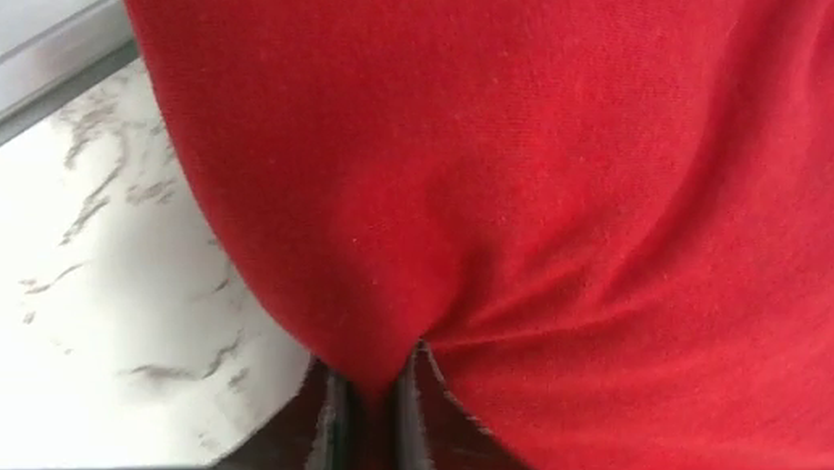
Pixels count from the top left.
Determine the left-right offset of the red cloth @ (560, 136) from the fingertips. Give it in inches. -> The left/right displacement of the red cloth relative to the tool tip is 1.7 inches to the right.
